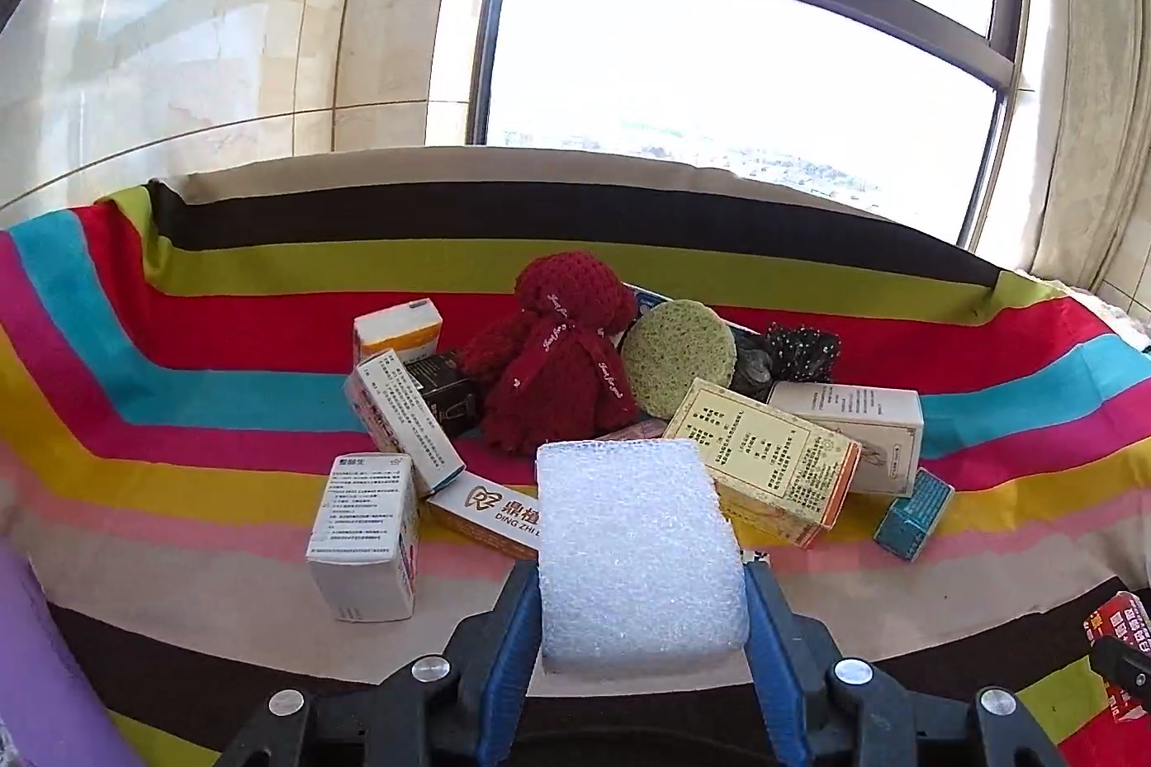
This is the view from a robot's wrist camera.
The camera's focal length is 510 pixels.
distance from the white foam block near (640,549) to the long white box near (489,518)? 12.4 centimeters
Work out whether the white foam block near (640,549) or the long white box near (489,518) is the more distant one. the long white box
Width of the white foam block near (640,549) please. 4.8 centimeters
